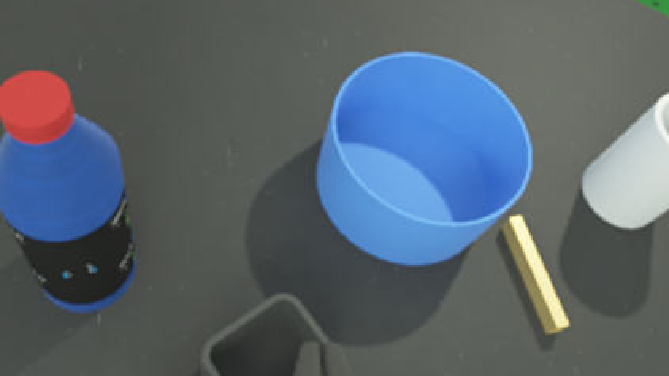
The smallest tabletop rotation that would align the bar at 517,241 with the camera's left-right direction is 75 deg.
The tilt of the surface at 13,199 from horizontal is 64 deg.
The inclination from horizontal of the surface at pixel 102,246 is 90 deg.
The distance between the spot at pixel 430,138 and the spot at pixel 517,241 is 11 cm.
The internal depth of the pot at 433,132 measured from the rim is 7 cm.
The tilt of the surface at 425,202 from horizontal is 0 deg.
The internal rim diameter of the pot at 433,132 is 14 cm.
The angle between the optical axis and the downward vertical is 31 deg.
